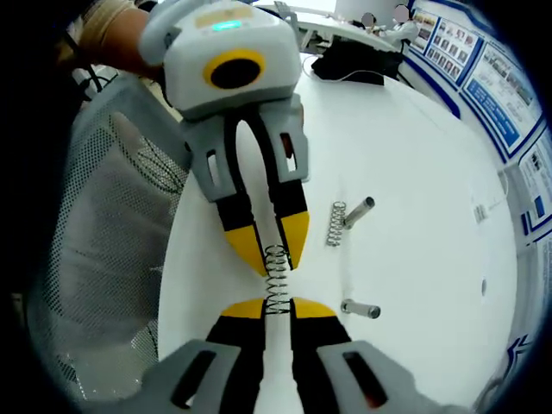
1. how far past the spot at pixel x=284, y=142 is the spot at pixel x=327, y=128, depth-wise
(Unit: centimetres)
15.1 centimetres
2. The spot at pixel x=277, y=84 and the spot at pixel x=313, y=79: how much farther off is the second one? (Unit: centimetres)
25.7 centimetres
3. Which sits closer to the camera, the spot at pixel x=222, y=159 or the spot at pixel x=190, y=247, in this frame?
The spot at pixel x=222, y=159
